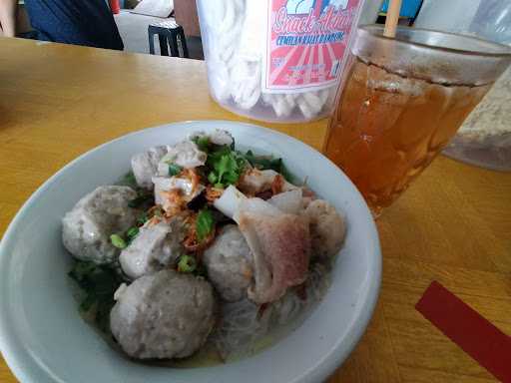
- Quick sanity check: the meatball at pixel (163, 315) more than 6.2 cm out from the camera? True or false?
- True
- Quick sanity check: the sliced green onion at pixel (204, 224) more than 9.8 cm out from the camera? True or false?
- True
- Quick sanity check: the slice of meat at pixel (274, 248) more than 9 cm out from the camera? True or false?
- True
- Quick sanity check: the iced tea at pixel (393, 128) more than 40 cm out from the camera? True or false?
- False
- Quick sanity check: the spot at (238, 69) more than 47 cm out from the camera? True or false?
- False
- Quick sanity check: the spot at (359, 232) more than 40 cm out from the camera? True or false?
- False
